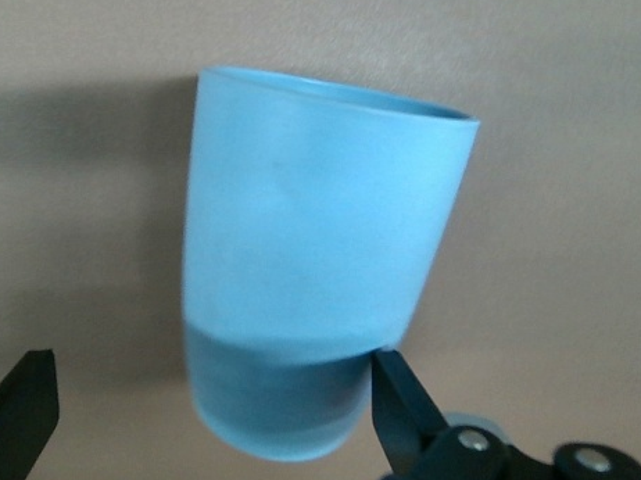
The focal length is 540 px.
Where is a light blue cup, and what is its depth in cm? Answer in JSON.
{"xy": [322, 183], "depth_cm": 13.5}
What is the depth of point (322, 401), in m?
0.151
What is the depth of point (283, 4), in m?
0.189
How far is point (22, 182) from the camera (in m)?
0.195
